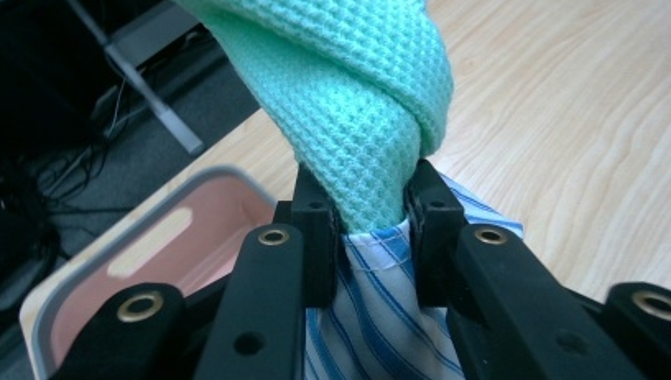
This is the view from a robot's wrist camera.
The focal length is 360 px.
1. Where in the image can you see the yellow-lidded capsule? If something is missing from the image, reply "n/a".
n/a
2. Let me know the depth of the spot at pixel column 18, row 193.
approximately 143.4cm
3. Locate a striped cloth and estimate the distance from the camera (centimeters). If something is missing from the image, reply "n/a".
column 375, row 319, 8.8cm
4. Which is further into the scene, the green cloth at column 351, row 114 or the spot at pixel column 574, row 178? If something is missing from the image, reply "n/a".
the spot at pixel column 574, row 178
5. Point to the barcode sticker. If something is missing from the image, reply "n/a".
n/a
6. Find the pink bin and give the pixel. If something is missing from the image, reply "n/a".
column 155, row 255
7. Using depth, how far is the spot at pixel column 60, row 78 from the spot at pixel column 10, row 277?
approximately 82.8cm
